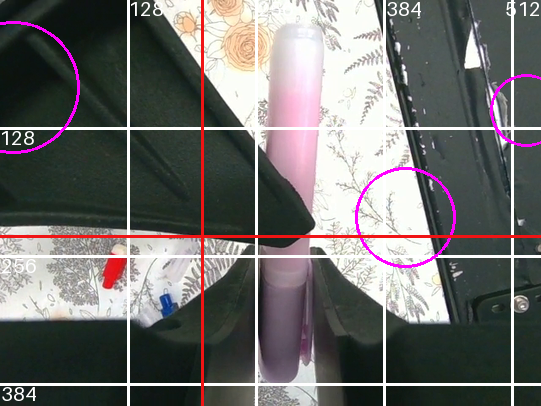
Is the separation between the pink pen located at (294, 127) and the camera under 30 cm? yes
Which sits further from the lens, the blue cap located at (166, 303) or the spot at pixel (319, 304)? the blue cap located at (166, 303)
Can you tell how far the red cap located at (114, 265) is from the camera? 32.5 cm
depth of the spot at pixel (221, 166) 10.2 cm
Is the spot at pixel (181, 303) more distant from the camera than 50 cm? no
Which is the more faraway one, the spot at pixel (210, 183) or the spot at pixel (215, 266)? the spot at pixel (215, 266)
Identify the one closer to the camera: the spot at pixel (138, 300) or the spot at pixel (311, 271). the spot at pixel (311, 271)
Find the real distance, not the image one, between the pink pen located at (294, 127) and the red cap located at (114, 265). 26.7 cm
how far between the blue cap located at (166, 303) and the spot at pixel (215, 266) 5.4 cm
